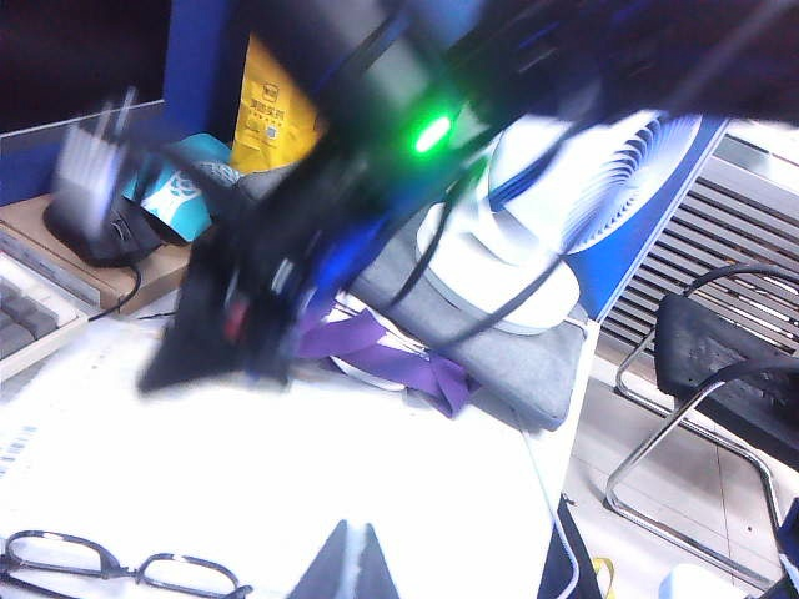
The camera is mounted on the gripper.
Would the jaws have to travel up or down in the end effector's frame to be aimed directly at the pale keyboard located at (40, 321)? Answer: down
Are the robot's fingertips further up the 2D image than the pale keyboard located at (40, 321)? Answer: no
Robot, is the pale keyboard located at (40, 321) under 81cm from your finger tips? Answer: yes
